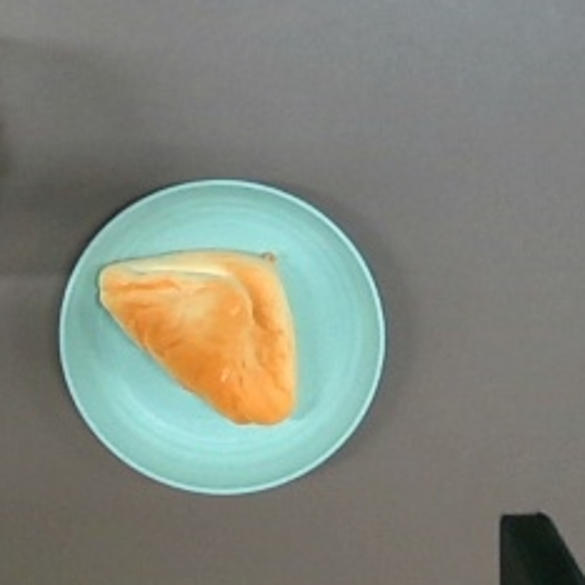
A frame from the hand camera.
[request] Please check if the round pale-green plate at pixel (338, 353)'s width goes beyond 500 mm.
[reply] No.
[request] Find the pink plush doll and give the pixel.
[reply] Not in the image.
[request] At which pixel can you see a triangular orange pastry, and how far away, in millimetres?
[reply] (206, 333), 562 mm
